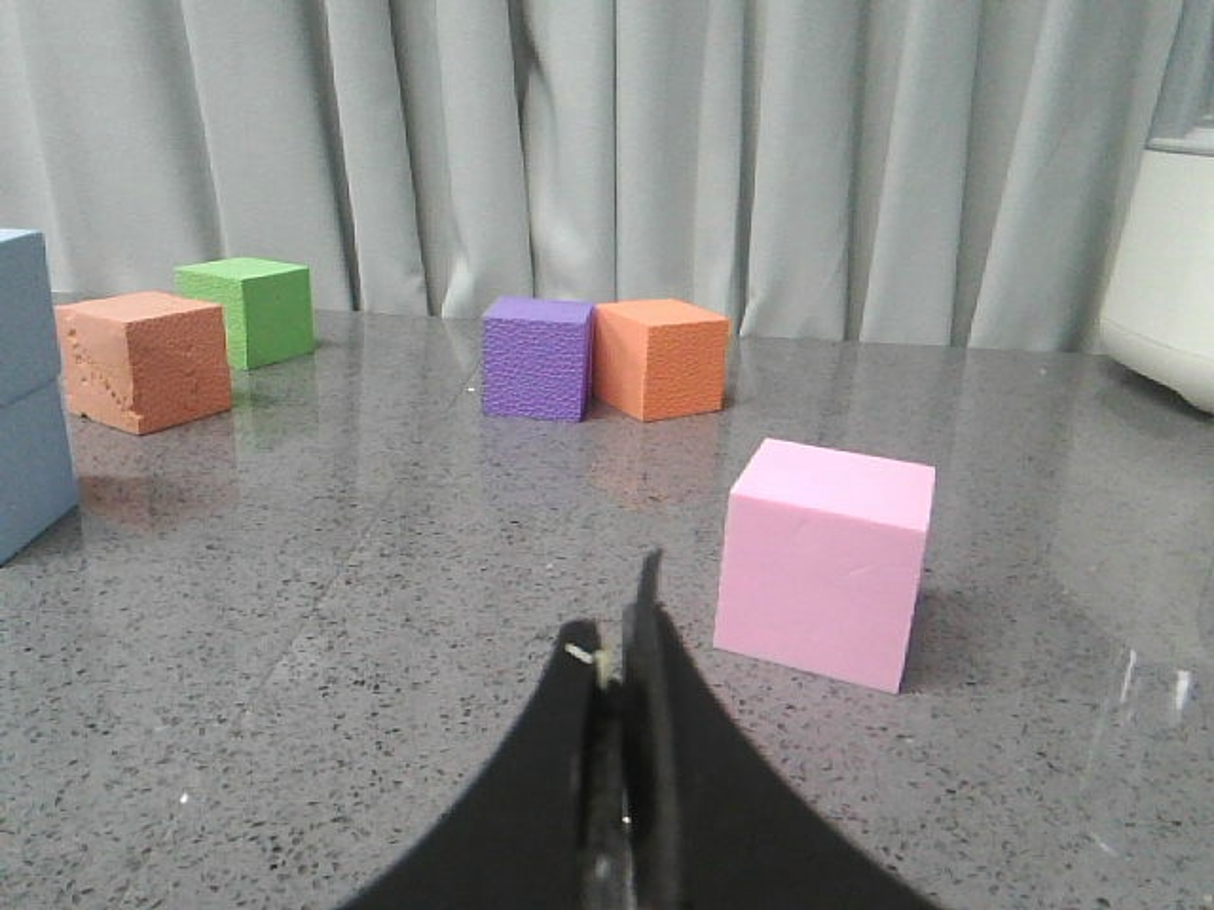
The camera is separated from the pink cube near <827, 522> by 29.6 cm.
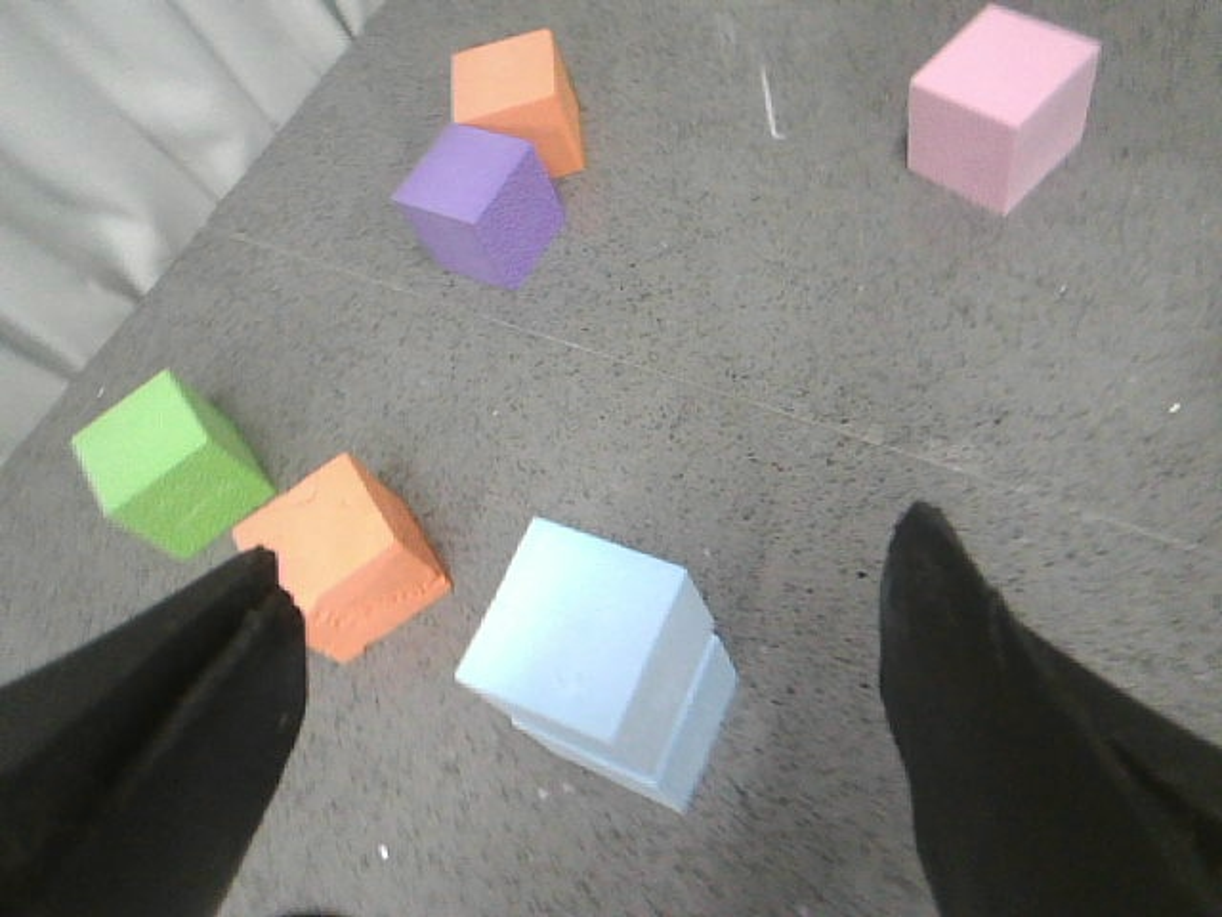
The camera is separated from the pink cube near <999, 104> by 43.6 cm.
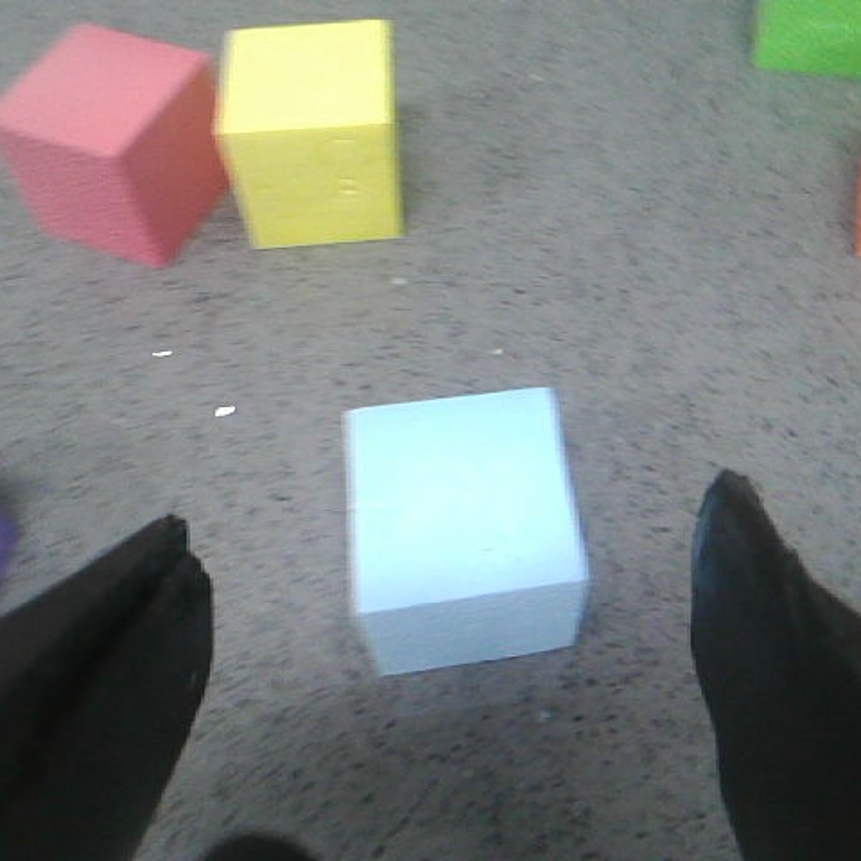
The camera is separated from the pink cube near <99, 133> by 31.7 cm.
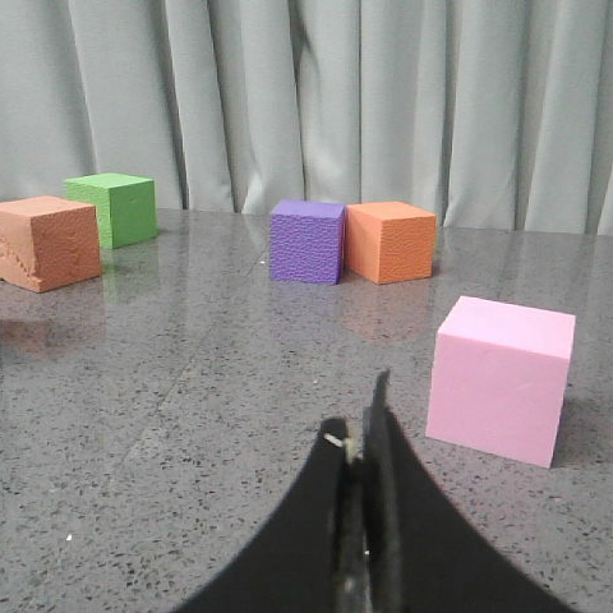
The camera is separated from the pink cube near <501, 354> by 29.6 cm.
